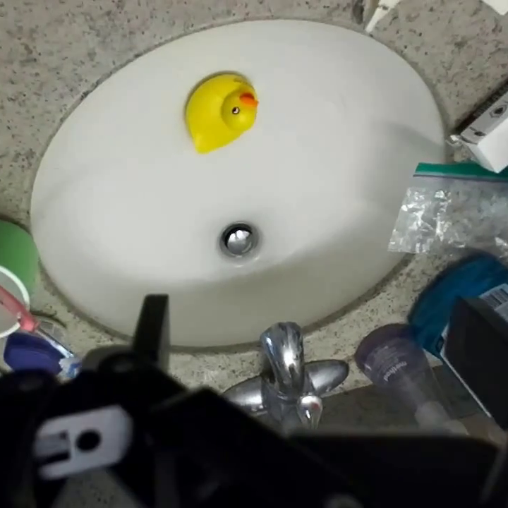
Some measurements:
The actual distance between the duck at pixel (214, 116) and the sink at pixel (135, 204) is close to 11.6 cm.
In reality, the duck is 6.7 cm wide.
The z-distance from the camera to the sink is 51.1 cm.
